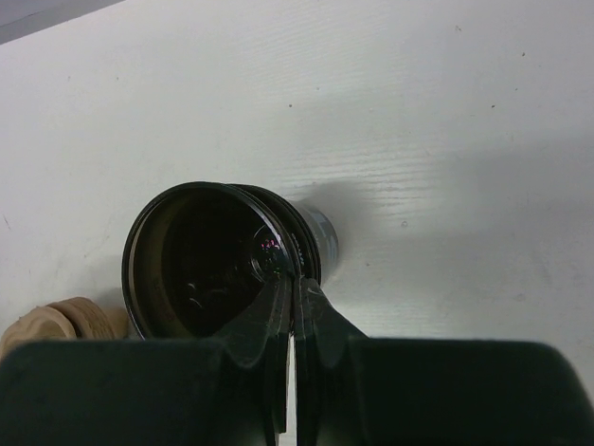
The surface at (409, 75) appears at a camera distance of 25.0 centimetres.
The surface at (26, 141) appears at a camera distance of 38.5 centimetres.
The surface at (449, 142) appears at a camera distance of 24.5 centimetres.
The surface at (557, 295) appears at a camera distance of 23.0 centimetres.
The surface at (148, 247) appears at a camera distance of 17.2 centimetres.
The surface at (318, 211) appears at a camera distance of 27.6 centimetres.
